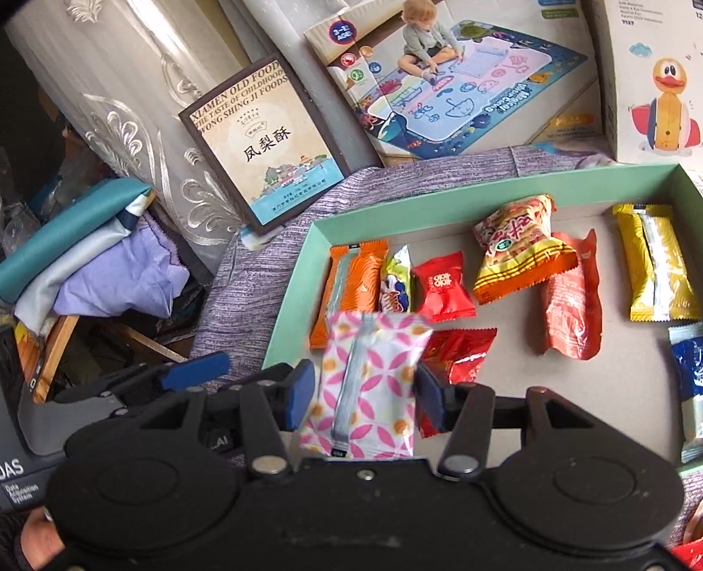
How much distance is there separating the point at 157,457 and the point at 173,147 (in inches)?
19.19

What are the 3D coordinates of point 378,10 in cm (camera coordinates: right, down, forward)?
(1.6, -29.3, 24.9)

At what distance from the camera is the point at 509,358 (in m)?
0.223

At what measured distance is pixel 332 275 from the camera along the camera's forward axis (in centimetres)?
32.7

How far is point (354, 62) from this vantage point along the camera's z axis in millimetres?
309

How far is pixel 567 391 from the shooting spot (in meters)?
0.188

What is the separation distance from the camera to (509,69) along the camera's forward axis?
10.86 inches

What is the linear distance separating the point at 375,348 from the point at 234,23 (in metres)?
0.507

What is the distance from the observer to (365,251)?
13.34 inches

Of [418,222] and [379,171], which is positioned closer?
[418,222]

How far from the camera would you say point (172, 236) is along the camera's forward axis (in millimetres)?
490

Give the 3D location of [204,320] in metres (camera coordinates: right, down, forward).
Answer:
(-0.218, 0.043, 0.407)

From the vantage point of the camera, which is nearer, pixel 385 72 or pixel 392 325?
pixel 392 325

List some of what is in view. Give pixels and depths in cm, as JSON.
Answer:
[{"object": "green box", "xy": [483, 204], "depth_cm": 27.5}, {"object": "pink-and-white patterned packet", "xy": [365, 382], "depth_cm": 13.0}]

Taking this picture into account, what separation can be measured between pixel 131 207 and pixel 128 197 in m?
0.013

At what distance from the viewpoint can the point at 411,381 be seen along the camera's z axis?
0.127 metres

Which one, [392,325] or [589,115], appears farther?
[589,115]

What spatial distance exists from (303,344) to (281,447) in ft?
0.808
